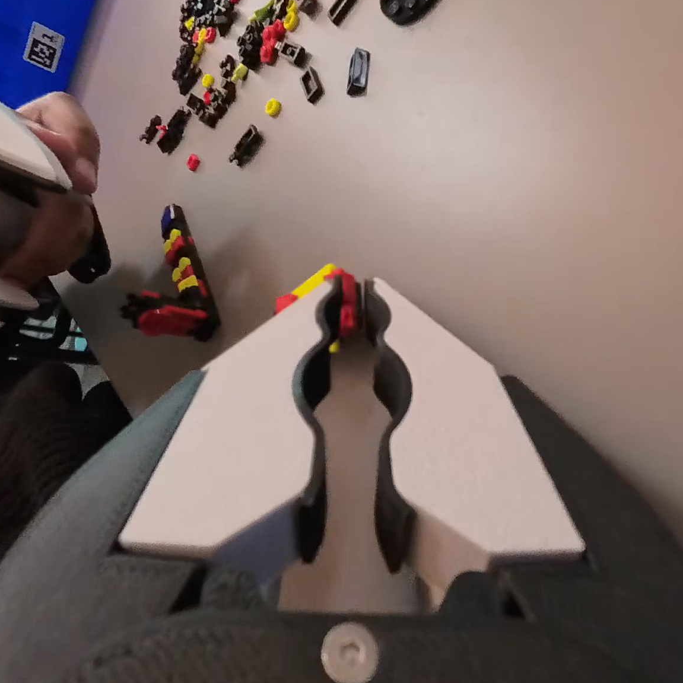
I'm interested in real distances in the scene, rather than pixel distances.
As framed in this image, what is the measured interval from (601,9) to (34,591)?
174 millimetres

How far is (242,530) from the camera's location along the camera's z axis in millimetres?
67

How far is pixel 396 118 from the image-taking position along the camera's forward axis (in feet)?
0.566

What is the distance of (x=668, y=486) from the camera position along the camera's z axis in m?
0.102

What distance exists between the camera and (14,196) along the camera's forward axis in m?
0.227

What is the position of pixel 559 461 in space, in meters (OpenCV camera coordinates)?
(0.035, 0.019, 0.076)

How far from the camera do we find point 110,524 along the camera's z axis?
0.224ft

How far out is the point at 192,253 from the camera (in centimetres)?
26.3

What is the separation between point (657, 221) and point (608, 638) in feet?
0.306

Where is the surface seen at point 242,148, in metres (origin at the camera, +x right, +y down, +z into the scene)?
(-0.049, -0.097, 0.236)

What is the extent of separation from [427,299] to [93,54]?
0.511m

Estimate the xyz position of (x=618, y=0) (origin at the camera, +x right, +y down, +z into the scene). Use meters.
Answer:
(0.074, -0.091, 0.121)

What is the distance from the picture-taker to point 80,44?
0.522 metres

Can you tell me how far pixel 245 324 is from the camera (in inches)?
8.82

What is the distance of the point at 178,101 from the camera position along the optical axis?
31.4cm

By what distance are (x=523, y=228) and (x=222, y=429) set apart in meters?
0.099
